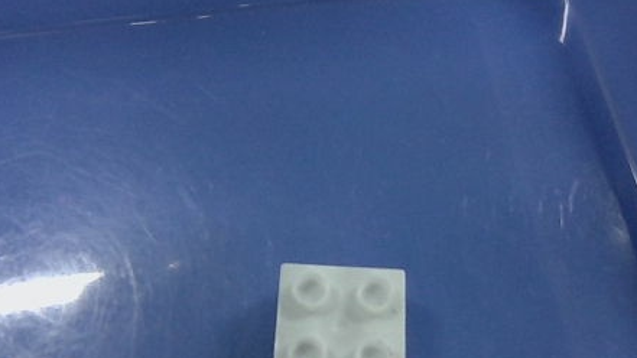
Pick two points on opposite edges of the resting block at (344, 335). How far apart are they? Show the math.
True span ≈ 3.2 cm
Edge pixels: (275, 332), (405, 338)
Span in the image = sqrt((405 - 275)^2 + (338 - 332)^2) = 130 px
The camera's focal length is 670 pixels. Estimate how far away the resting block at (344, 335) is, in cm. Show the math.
Depth = focal length * true span / span in the image = 670 * 3.2 / 130 = 16.5 cm
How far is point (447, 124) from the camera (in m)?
0.21
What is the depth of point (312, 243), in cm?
19.6
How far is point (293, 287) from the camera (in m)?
0.17
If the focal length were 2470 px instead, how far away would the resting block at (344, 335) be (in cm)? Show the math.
Depth = focal length * true span / span in the image = 2470 * 3.2 / 130 = 60.8 cm
